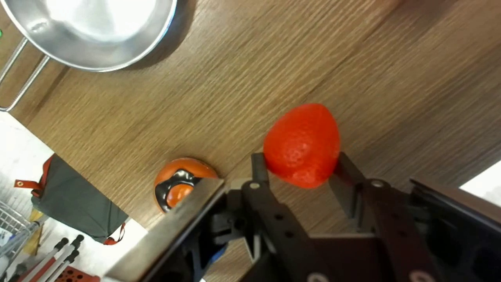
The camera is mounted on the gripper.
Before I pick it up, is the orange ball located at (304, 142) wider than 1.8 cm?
yep
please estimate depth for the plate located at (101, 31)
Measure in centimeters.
~23.5 cm
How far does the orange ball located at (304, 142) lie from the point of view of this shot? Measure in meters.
~0.152 m
